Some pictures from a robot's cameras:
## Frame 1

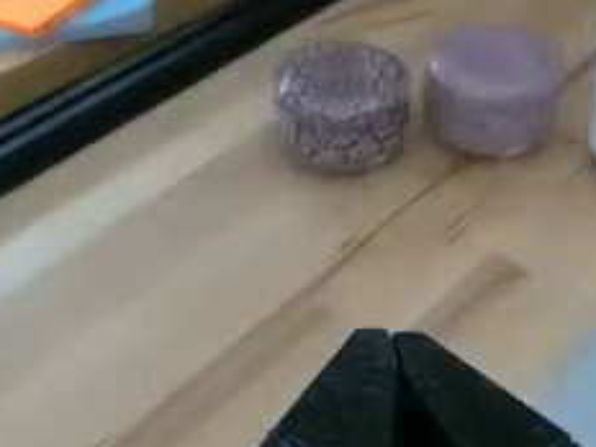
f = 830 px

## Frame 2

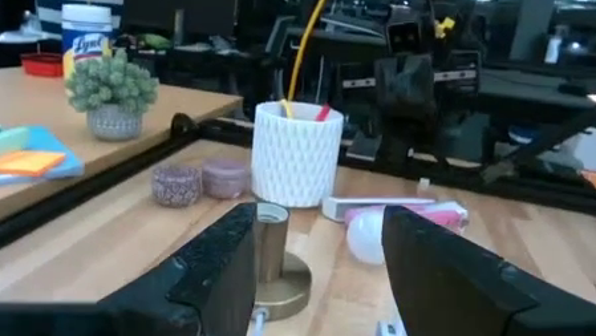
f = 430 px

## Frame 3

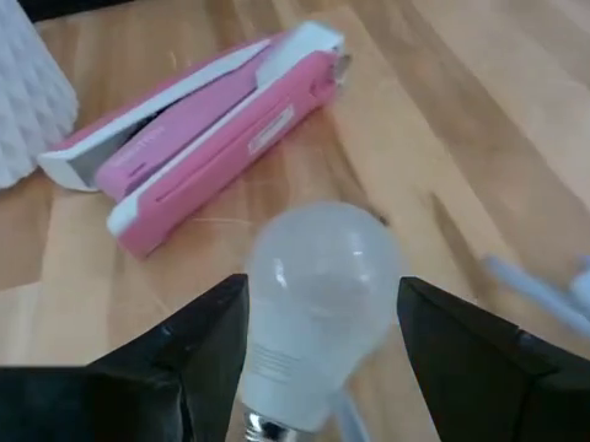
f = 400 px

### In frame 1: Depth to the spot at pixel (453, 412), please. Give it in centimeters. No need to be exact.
8 centimeters

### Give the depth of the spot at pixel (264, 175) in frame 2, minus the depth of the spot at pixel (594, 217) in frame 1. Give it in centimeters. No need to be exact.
22 centimeters

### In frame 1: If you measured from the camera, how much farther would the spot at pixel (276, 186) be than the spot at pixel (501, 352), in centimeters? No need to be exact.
7 centimeters

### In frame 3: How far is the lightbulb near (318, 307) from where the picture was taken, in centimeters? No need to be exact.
16 centimeters

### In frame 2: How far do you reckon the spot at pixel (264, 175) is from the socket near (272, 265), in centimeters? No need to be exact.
22 centimeters

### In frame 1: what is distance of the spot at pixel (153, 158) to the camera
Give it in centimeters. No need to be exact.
39 centimeters

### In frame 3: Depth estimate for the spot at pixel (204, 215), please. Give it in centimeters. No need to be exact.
20 centimeters

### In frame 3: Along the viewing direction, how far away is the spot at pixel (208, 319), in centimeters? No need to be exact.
8 centimeters

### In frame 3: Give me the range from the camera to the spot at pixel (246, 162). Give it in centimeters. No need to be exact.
21 centimeters

